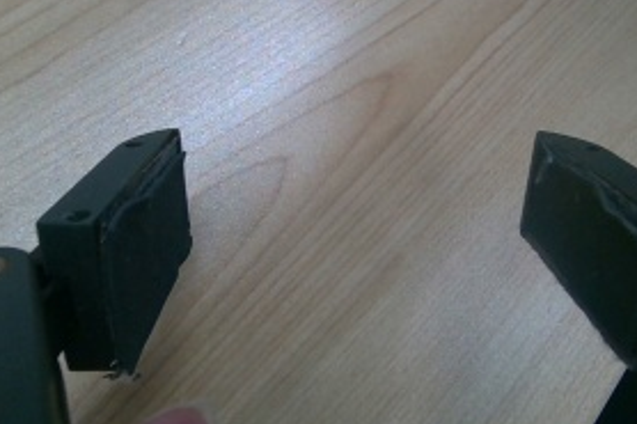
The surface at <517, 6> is 0 mm above the table.
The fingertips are 22 mm off the table.
